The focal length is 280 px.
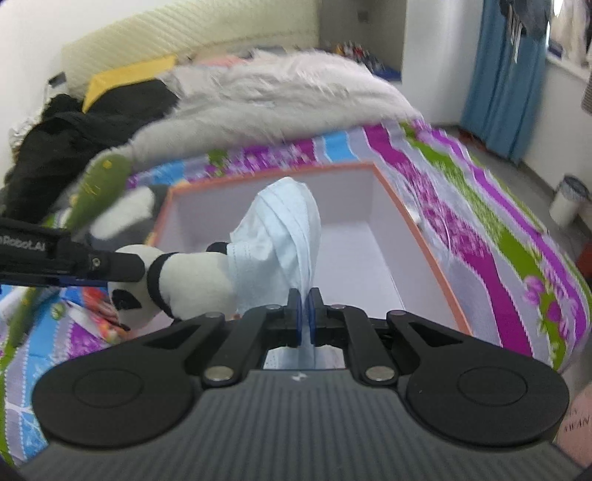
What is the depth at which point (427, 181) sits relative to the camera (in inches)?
21.09

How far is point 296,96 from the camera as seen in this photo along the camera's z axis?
0.763 metres

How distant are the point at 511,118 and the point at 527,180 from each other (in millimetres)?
474

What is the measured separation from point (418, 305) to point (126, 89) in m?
1.067

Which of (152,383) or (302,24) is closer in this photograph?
(152,383)

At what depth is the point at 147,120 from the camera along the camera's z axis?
0.669m

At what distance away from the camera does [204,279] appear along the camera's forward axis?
0.162 metres

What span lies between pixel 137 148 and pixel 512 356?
0.695 meters

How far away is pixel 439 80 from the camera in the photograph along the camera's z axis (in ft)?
5.196

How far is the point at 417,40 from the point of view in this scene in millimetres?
1341

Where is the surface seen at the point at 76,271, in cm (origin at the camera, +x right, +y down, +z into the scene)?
(-11.3, 2.2, 10.3)

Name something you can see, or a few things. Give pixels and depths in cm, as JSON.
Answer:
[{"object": "box", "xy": [423, 246], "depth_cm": 27.0}]

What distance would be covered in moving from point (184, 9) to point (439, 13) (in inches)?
64.31

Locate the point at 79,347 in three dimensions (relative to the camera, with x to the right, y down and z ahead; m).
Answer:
(-0.340, 0.184, 0.289)

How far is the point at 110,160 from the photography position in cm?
36.4

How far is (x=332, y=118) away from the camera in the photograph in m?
0.668

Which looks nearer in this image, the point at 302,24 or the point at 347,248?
the point at 347,248

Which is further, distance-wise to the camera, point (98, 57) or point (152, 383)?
point (98, 57)
